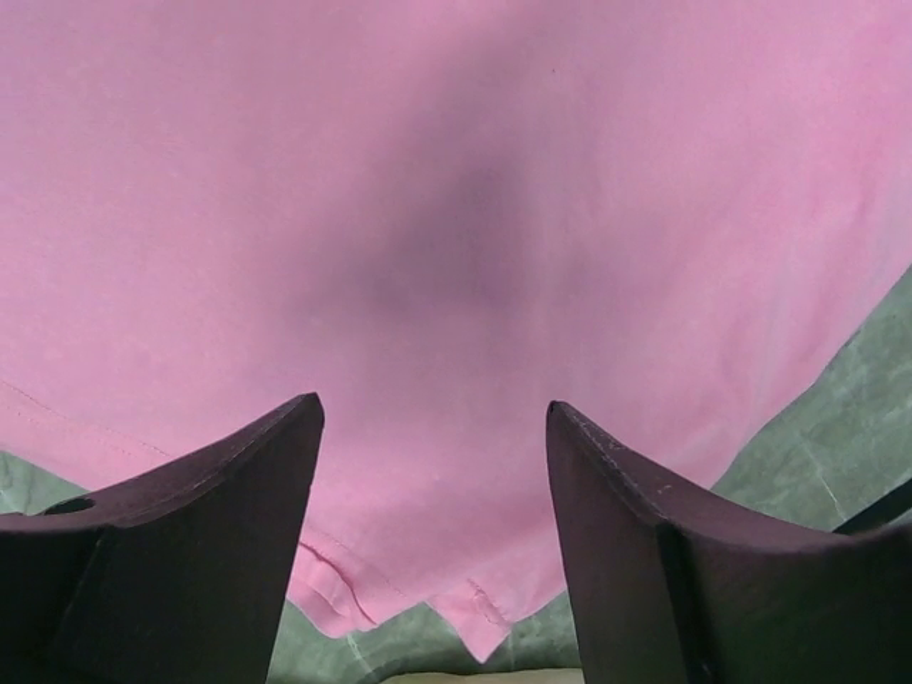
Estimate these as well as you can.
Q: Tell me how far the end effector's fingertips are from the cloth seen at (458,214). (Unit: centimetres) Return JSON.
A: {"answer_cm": 7.5}
